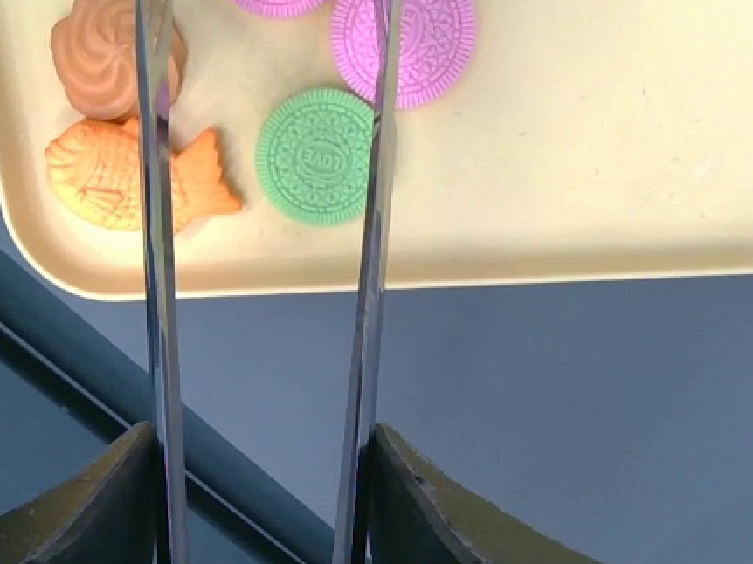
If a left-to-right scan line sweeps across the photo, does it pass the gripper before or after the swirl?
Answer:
After.
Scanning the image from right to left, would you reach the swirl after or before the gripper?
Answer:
After.
